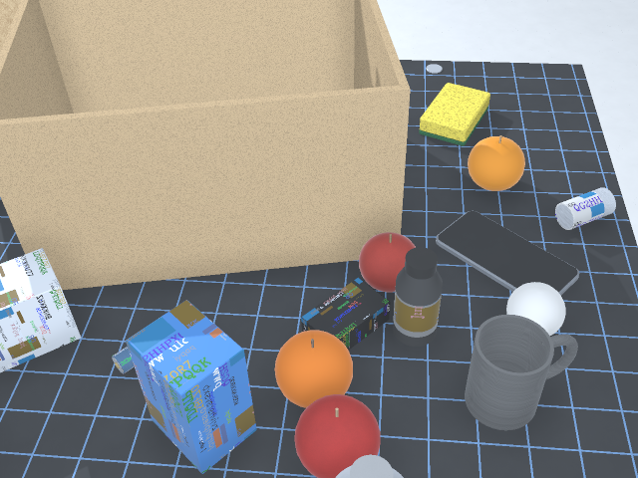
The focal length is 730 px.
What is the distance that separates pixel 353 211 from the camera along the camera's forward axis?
0.781m

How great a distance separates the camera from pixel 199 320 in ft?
2.022

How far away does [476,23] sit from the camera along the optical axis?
263.6 cm

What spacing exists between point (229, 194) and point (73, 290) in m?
0.218

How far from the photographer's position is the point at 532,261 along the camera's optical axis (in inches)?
31.96

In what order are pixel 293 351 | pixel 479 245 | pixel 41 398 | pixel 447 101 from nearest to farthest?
pixel 293 351, pixel 41 398, pixel 479 245, pixel 447 101

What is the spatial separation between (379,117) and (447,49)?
192.4 cm

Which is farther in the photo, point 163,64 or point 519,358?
point 163,64

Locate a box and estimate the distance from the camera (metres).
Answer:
(194, 383), 0.570 metres

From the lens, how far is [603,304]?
2.543 feet

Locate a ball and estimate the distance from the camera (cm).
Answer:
(538, 305), 70.8 cm

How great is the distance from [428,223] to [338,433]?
1.137ft

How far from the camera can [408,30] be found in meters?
2.613

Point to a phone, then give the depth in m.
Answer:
(503, 254), 0.821 m

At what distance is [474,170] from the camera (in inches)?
34.96

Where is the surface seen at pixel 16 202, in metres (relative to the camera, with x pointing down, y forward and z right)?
(-0.036, 0.722, -0.297)

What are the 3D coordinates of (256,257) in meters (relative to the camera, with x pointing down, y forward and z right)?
(0.020, 0.811, -0.069)

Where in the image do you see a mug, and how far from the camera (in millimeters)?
(512, 353), 690 millimeters

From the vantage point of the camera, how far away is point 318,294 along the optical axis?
797 mm

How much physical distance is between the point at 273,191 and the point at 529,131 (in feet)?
1.405

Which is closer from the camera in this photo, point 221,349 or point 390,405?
point 221,349
